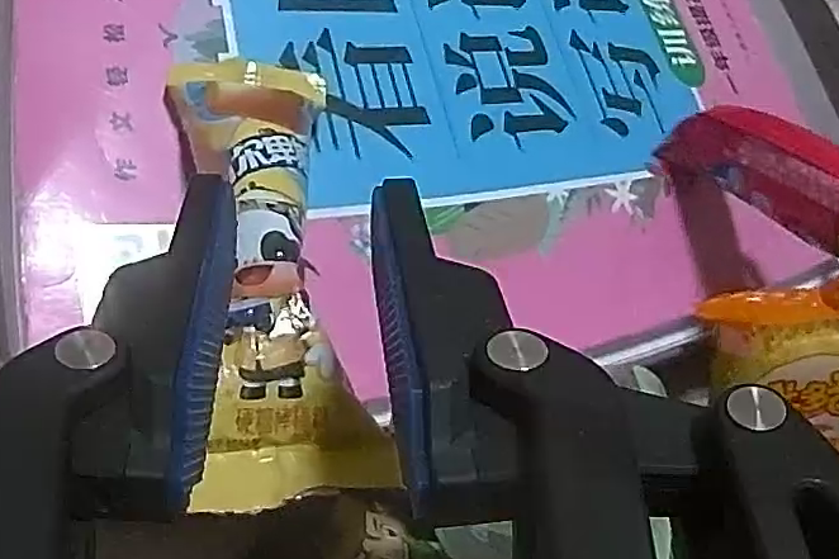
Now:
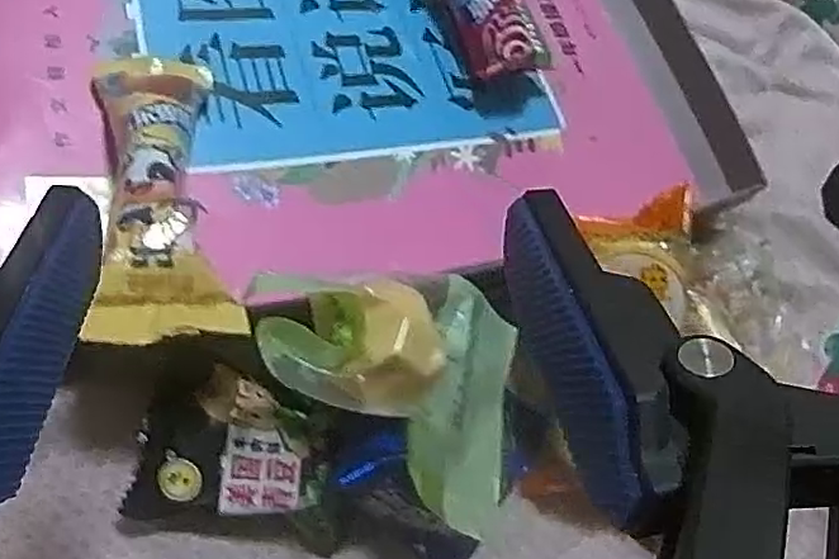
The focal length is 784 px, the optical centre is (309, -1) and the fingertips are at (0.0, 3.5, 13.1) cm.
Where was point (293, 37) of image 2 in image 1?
[421, 37]
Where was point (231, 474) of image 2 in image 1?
out of view
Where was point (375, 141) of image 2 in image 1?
[522, 176]
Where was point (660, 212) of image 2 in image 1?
out of view
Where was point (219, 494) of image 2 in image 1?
out of view
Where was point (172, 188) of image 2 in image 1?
[299, 274]
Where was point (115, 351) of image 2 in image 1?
[219, 518]
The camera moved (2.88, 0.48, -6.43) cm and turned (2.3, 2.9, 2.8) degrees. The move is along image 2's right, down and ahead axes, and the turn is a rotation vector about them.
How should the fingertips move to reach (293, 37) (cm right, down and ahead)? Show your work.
Same point in image 1: (421, 37)
Lens distortion: small
Without the rotation = (421, 37) rotated by (-2.3, -2.9, -2.8) degrees = (383, 64)
Parallax in x = 383 - 293 = 90 px
Pixels from centre = 383 - 309 = 74 px
Depth = (focal length × move right - pixels from centre × move ahead) / parallax = (784 × 2.88 - 74 × (-6.43)) / 90 = (2257.92 - (-475.82)) / 90 = 2733.74 / 90 = 30.4 cm
Right of the camera = (x - centre x) × depth / focal length = (293 - 309) × 30.4 / 784 = -0.6 cm
Down from the camera = (y - centre y) × depth / focal length = (37 - (-1)) × 30.4 / 784 = 1.5 cm
Offset = (right, down, depth) - fingertips = (-0.6, 1.5, 30.4) - (0.0, 3.5, 13.1) = (-0.6, -2.0, 17.3) cm
If I closed now, would that point be between the fingertips? no
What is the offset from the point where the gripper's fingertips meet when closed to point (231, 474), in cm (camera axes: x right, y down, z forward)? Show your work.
Same point in image 1: out of view, so can't triangulate
Depth by eye ≈ 17.4 cm
Right of the camera ≈ -2.0 cm
Down from the camera ≈ 12.2 cm
Offset = (right, down, depth) - fingertips = (-2.0, 12.2, 17.4) - (0.0, 3.5, 13.1) = (-2.0, 8.7, 4.3) cm
If I closed now, would that point be between the fingertips? no
